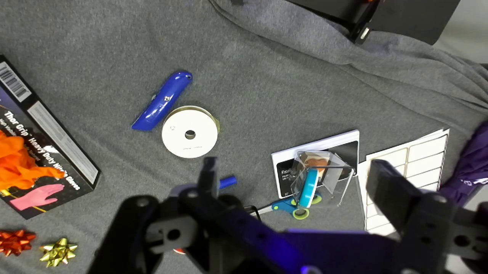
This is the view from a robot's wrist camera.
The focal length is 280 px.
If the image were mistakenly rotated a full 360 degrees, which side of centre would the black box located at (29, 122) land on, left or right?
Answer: Left
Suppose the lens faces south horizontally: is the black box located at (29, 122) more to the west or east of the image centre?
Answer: East
